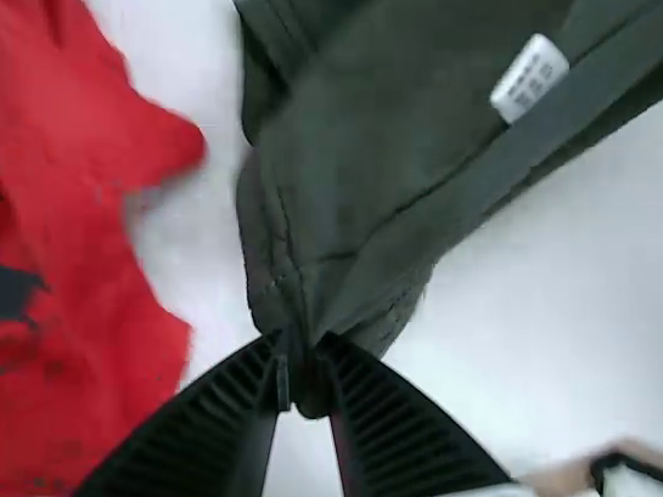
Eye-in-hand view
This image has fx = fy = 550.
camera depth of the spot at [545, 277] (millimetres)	235
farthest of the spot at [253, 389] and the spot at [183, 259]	spot at [183, 259]
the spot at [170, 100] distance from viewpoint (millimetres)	229
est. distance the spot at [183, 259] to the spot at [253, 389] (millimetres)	148
